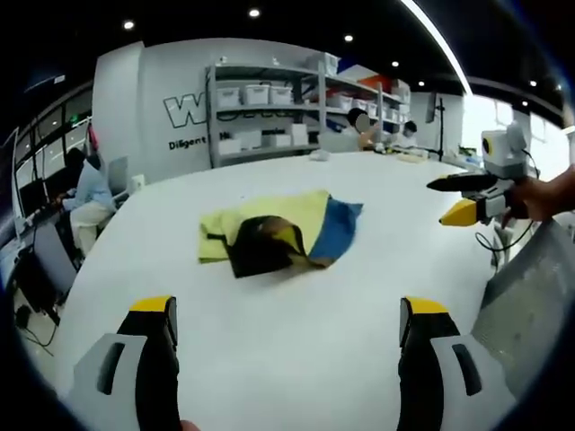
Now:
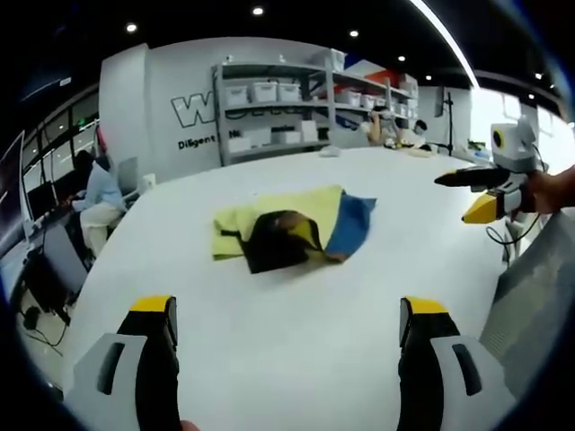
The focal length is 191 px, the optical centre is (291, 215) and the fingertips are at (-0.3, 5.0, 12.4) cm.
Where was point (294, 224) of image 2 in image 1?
[277, 230]
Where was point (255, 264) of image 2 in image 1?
[239, 268]
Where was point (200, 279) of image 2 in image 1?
[188, 282]
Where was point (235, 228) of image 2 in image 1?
[221, 232]
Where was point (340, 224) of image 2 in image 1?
[325, 228]
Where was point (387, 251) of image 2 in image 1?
[373, 256]
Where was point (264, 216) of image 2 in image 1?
[248, 221]
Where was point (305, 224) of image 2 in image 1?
[289, 230]
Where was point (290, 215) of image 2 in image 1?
[273, 220]
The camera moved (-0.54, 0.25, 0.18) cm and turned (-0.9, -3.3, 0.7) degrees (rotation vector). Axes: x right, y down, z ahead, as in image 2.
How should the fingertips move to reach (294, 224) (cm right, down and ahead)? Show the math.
Same point in image 1: (277, 230)
Lens distortion: small
Without the rotation = (277, 230) rotated by (0.9, 3.3, -0.7) degrees = (288, 227)
Disparity in x = 288 - 294 = -6 px, too small to triangulate
Depth ≈ 23.2 cm
Right of the camera = (x - centre x) × depth / focal length = (294 - 291) × 23.2 / 191 = 0.4 cm
Down from the camera = (y - centre y) × depth / focal length = (224 - 215) × 23.2 / 191 = 1.1 cm
Offset = (right, down, depth) - fingertips = (0.4, 1.1, 23.2) - (-0.3, 5.0, 12.4) = (0.7, -3.9, 10.8) cm
Would closing now pinch that exact spot? no
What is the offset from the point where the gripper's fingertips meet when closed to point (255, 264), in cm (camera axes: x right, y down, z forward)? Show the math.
Same point in image 1: (239, 268)
Lens distortion: small
Without the rotation = (239, 268) rotated by (0.9, 3.3, -0.7) degrees = (251, 265)
Disparity in x = 251 - 255 = -4 px, too small to triangulate
Depth ≈ 27.2 cm
Right of the camera ≈ -5.3 cm
Down from the camera ≈ 7.3 cm
Offset = (right, down, depth) - fingertips = (-5.3, 7.3, 27.2) - (-0.3, 5.0, 12.4) = (-5.0, 2.3, 14.8) cm
Would closing now pinch that exact spot? no
